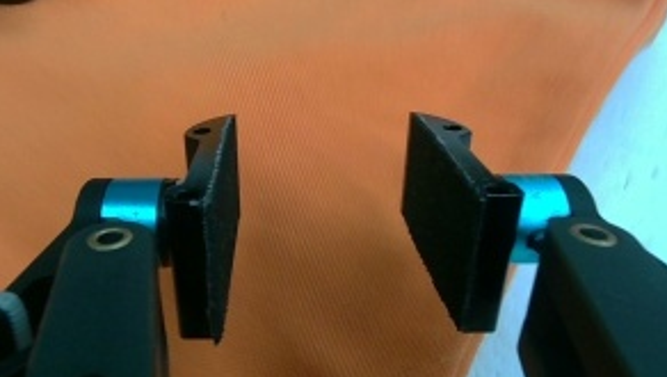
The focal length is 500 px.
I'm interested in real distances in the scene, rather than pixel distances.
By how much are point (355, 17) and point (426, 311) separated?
119 mm

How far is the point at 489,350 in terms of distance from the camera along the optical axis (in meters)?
0.14

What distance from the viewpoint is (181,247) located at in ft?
0.27

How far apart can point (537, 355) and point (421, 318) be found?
0.177 ft

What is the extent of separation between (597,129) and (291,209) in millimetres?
109

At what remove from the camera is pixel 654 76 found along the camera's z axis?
0.636 feet

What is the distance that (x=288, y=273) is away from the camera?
139mm

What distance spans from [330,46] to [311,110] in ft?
0.10

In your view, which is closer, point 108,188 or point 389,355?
point 108,188

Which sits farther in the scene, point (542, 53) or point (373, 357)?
point (542, 53)

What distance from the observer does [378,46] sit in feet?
0.61

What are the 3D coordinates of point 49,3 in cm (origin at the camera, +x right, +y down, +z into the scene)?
(-12.3, -8.0, 20.1)

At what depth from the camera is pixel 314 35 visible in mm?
190

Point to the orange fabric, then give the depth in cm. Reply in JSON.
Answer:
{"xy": [314, 35], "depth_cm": 19.0}

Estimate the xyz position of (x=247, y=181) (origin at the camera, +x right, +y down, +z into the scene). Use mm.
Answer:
(-27, -2, 156)

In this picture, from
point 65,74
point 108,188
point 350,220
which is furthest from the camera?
point 65,74

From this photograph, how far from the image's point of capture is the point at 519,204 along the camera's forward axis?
0.08m

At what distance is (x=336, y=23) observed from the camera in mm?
194
